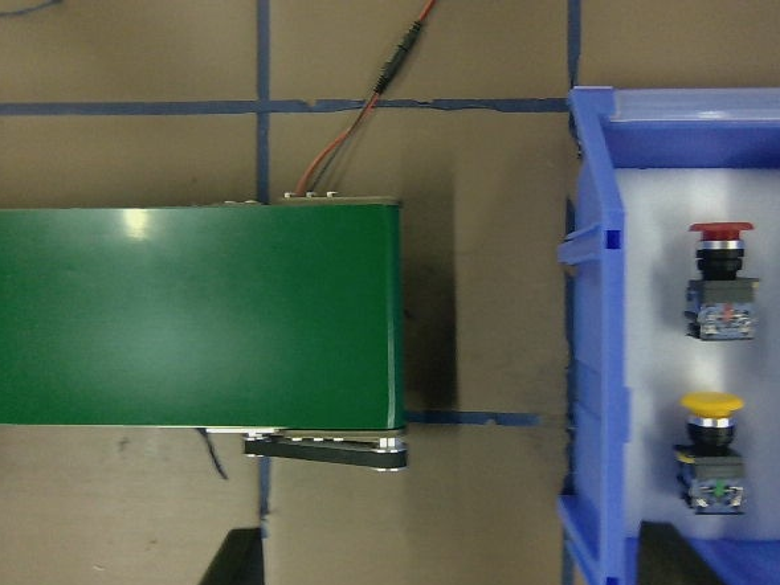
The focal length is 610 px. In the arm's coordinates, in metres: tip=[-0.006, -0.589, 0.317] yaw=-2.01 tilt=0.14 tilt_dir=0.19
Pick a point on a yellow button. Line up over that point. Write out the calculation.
Yellow button: pixel (706, 404)
Going straight down, the gripper lands at: (453, 401)
Error right in the image: about 0.169 m
Error up in the image: about 0.002 m
Image right, in the arm's axes = (cos(yaw), sin(yaw)) = (cos(-2.01), sin(-2.01)) = (-0.425, -0.905)
Image up, in the arm's axes = (-sin(yaw), cos(yaw)) = (0.905, -0.425)
Move = error right * image right + error up * image up = 0.169 * (-0.425, -0.905) + 0.002 * (0.905, -0.425) = (-0.070, -0.154) m
Goal = tip + move = (-0.006, -0.589) + (-0.070, -0.154) = (-0.076, -0.743) m
Distance to move = sqrt((-0.070)^2 + (-0.154)^2) = 0.169 m
Lined up already (within 0.02 m)? 0.169 >= 0.02, so no
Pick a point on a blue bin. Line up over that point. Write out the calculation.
Blue bin: pixel (677, 159)
Going straight down, the gripper lands at: (453, 401)
Error right in the image: about 0.160 m
Error up in the image: about 0.171 m
Image right, in the arm's axes = (cos(yaw), sin(yaw)) = (cos(-2.01), sin(-2.01)) = (-0.425, -0.905)
Image up, in the arm's axes = (-sin(yaw), cos(yaw)) = (0.905, -0.425)
Move = error right * image right + error up * image up = 0.160 * (-0.425, -0.905) + 0.171 * (0.905, -0.425) = (0.087, -0.217) m
Goal = tip + move = (-0.006, -0.589) + (0.087, -0.217) = (0.081, -0.806) m
Distance to move = sqrt(0.087^2 + (-0.217)^2) = 0.234 m
Lined up already (within 0.02 m)? 0.234 >= 0.02, so no
